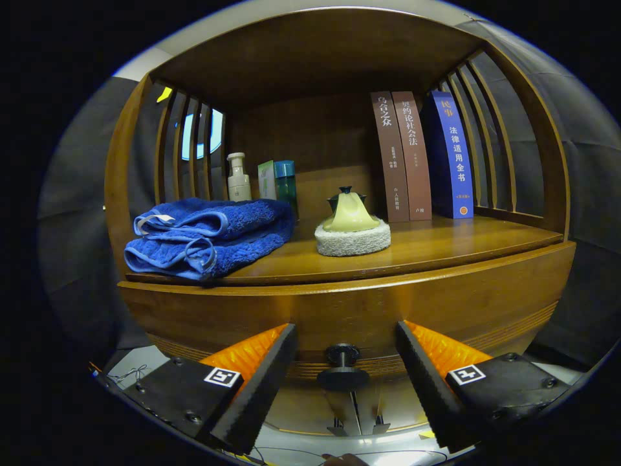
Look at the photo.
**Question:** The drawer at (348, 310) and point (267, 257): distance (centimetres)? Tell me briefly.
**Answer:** The drawer at (348, 310) and point (267, 257) sit about 11.4 cm from each other.

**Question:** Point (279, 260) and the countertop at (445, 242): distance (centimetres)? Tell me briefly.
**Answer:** Point (279, 260) and the countertop at (445, 242) sit about 16.1 cm from each other.

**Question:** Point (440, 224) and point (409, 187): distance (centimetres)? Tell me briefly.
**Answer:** Point (440, 224) and point (409, 187) sit about 8.7 cm from each other.

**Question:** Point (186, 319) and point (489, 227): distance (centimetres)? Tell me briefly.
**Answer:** Point (186, 319) and point (489, 227) sit about 35.4 cm from each other.

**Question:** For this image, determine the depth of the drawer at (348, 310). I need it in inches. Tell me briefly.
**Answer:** Along the camera's viewing axis, the drawer at (348, 310) is 5.0 in out.

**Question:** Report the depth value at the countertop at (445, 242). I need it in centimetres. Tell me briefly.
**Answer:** The distance from the camera to the countertop at (445, 242) is 17.3 cm.

